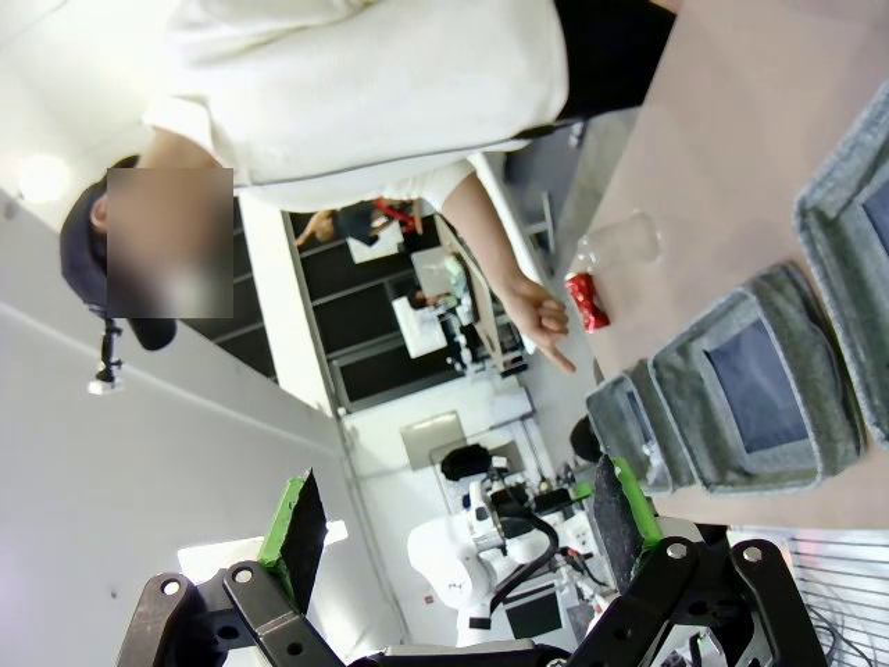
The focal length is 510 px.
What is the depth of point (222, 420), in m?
3.06
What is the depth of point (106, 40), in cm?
238.9
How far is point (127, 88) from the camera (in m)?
2.91
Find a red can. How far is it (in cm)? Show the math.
Position in the image: (578, 284)
Endpoints: (575, 274), (598, 328)
Size in the image = √((598 − 575)² + (328 − 274)²) = 59 px
Actual size ≈ 11.7 cm
Depth = focal length × actual size ÷ size in the image = 510 × 11.7 ÷ 59 = 101.1 cm
